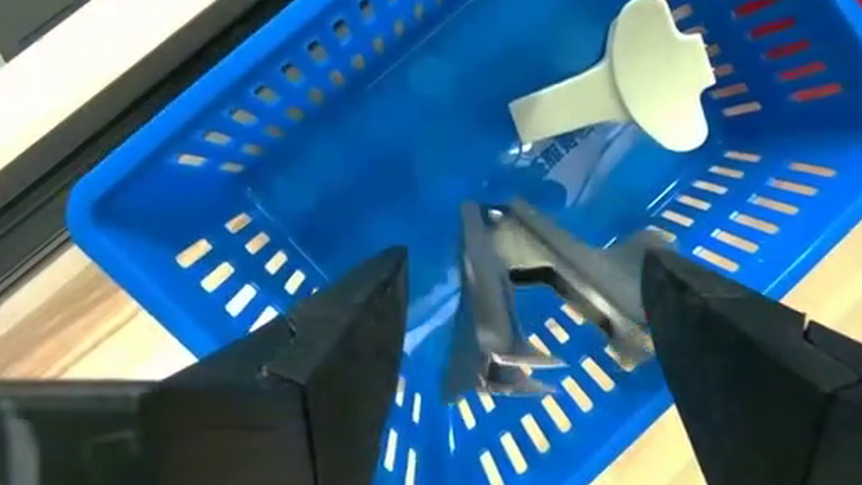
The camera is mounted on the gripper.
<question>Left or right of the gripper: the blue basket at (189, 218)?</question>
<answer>left</answer>
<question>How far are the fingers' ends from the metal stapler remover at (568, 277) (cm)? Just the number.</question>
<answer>1.0</answer>
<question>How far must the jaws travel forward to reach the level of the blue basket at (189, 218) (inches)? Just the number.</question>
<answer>0.5</answer>
